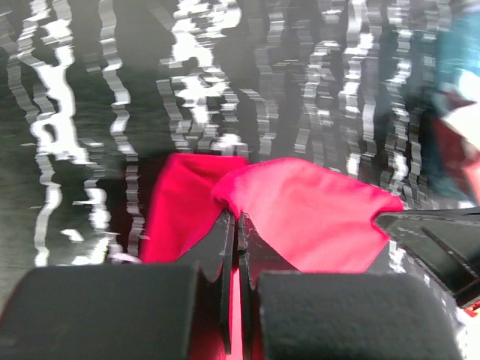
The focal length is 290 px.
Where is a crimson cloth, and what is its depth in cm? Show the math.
Position in the image: (312, 213)
Endpoints: (151, 206), (373, 219)
Size in the image = sqrt((373 - 151)^2 + (219 - 206)^2) = 222 px
True size ≈ 18.9 cm
Distance from the camera = focal length * true size / size in the image = 290 * 18.9 / 222 = 24.7 cm
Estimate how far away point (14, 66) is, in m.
0.172
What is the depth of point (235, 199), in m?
0.157
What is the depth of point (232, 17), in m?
0.260
